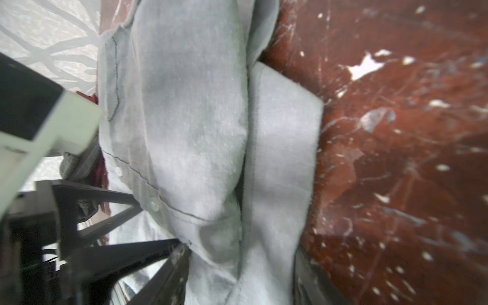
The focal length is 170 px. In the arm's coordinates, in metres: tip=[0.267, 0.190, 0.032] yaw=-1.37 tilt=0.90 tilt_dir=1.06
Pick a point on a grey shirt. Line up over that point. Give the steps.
Grey shirt: pixel (197, 132)
Going straight down, the gripper lands at: (242, 248)
Offset right in the picture ≈ -0.012 m
Offset up in the picture ≈ 0.062 m
Picture right, in the arm's axes = (cos(yaw), sin(yaw)) = (cos(-1.37), sin(-1.37)) = (0.199, -0.980)
Picture up, in the arm's axes = (-sin(yaw), cos(yaw)) = (0.980, 0.199)
Move = offset right × picture right + offset up × picture up = -0.012 × (0.199, -0.980) + 0.062 × (0.980, 0.199) = (0.058, 0.024) m
Goal = tip + move = (0.267, 0.190) + (0.058, 0.024) = (0.325, 0.214) m
Distance to move = √(0.058² + 0.024²) = 0.063 m
Lined up already (within 0.02 m)? 0.063 ≥ 0.02, so no
